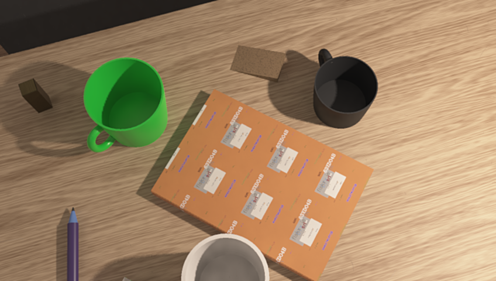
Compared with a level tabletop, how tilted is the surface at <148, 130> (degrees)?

~85 degrees

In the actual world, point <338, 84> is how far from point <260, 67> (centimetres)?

~11.0 cm

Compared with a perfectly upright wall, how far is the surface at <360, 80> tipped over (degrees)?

~4 degrees

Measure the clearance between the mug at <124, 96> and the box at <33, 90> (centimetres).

~7.3 cm

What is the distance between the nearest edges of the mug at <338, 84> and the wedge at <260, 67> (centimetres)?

~4.8 cm

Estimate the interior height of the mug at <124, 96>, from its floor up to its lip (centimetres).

~8.3 cm

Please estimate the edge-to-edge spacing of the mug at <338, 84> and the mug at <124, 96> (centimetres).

~18.9 cm

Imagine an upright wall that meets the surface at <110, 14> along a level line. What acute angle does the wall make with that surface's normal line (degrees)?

~90 degrees

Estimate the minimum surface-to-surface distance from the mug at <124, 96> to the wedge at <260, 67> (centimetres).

~10.4 cm

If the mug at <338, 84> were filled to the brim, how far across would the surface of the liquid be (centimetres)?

~7.8 cm

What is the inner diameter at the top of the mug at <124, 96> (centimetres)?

~9.4 cm

